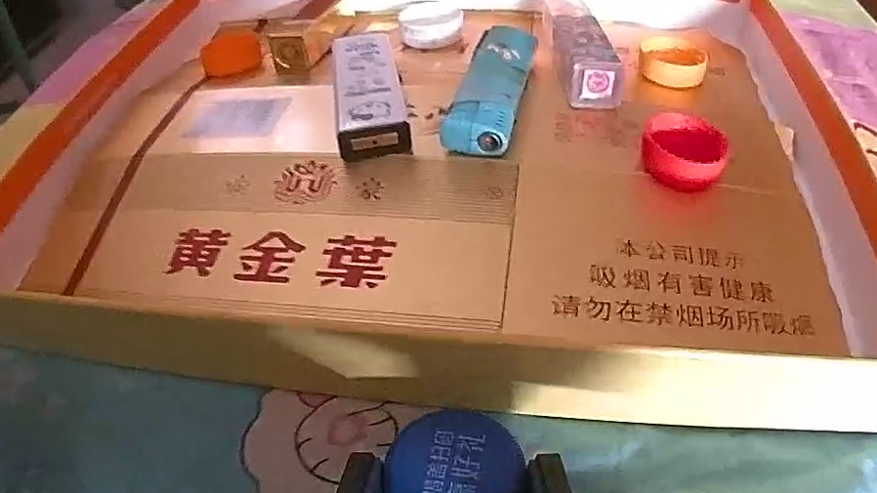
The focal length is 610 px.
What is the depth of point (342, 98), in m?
0.202
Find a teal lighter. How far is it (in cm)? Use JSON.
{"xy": [479, 124], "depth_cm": 19.0}
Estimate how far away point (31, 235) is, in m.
0.189
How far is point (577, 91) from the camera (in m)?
0.211
